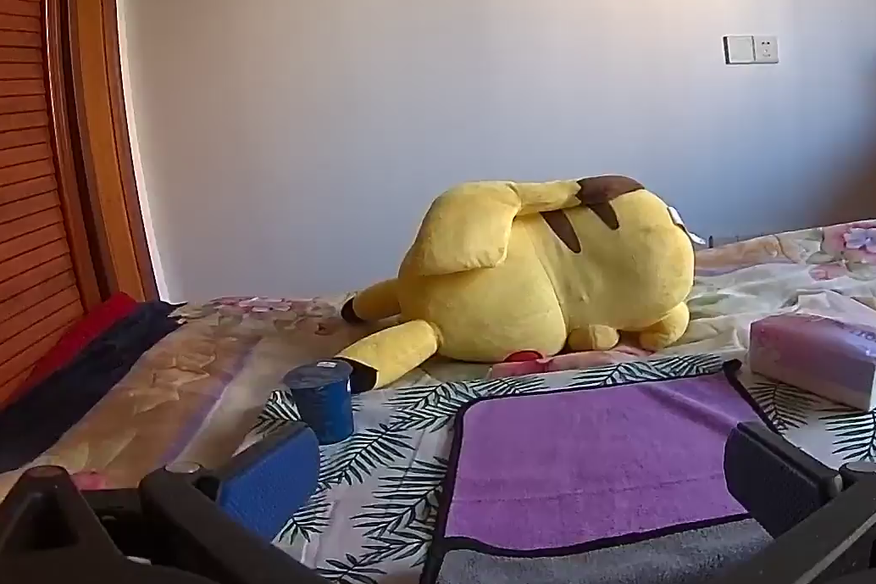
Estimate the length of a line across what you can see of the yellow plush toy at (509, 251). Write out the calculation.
Physical size ≈ 21.6 cm
Edge pixels: (500, 182), (524, 351)
Size in the image = √((524 - 500)² + (351 - 182)²) = 171 px
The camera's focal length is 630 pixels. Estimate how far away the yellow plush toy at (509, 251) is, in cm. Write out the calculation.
Depth = focal length × physical size / size in the image = 630 × 21.6 / 171 = 79.6 cm
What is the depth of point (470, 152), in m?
1.78
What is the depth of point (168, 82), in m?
1.68
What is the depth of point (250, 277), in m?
1.86
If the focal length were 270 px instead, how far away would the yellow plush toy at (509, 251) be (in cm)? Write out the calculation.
Depth = focal length × physical size / size in the image = 270 × 21.6 / 171 = 34.1 cm
